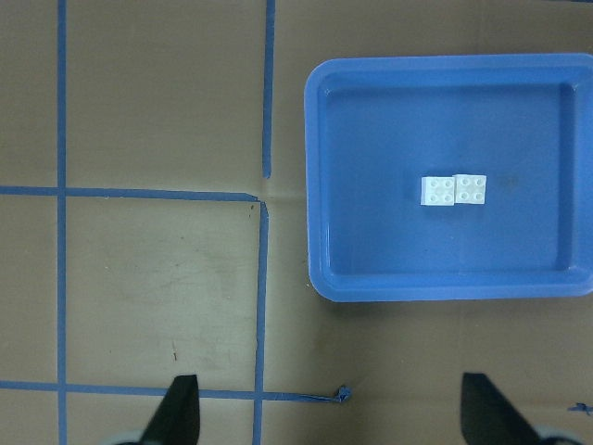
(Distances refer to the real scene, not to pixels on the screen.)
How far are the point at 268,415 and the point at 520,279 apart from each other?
33.9 centimetres

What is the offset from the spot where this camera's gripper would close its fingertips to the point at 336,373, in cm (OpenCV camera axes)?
(3.2, 12.4, 35.6)

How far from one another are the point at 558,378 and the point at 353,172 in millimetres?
350

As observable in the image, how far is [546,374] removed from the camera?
1.684 ft

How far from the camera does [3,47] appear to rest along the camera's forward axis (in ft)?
1.62

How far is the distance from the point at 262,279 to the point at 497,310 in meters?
0.28

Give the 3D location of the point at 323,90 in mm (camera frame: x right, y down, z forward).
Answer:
(26, -147, 480)

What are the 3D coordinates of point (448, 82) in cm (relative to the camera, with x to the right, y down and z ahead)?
(16.8, -15.7, 48.6)

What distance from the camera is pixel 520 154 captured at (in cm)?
49.4

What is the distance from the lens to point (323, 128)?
49.3 cm

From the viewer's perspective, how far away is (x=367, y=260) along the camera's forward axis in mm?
505

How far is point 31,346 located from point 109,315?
0.344ft

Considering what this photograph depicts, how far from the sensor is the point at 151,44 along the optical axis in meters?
0.49

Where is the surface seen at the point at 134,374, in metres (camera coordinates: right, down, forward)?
(-0.201, 0.185, 0.520)

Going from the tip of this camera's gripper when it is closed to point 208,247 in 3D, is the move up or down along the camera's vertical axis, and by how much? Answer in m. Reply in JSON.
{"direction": "up", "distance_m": 0.028}

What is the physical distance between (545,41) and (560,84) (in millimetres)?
52

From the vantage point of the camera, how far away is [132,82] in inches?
19.48

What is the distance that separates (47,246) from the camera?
0.51 metres

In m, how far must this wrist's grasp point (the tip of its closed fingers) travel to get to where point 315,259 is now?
0.31

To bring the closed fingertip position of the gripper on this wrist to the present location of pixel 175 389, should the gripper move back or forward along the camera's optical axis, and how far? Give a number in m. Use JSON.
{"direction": "back", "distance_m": 0.029}

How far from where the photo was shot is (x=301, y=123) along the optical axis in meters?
0.49

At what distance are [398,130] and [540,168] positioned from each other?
0.17 meters
